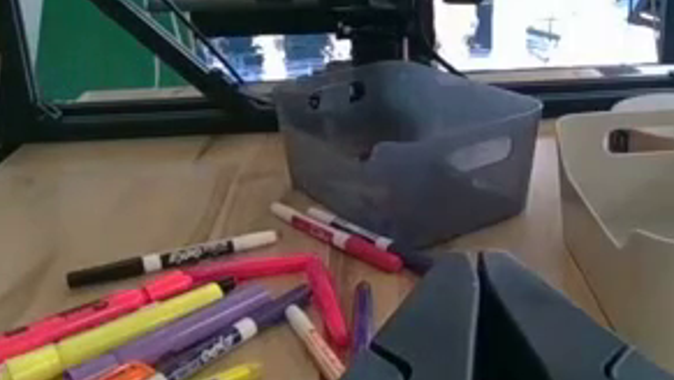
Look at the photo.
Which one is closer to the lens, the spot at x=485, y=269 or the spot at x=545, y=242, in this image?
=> the spot at x=485, y=269
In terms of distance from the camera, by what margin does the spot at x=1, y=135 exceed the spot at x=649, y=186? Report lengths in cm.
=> 24.9 cm
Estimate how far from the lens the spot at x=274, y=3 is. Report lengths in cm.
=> 57.9 cm
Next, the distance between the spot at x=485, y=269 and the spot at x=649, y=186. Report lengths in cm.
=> 45.8 cm
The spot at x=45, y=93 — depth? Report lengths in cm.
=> 79.1 cm
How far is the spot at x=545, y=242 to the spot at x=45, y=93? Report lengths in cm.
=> 53.9 cm
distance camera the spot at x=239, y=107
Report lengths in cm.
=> 75.2 cm
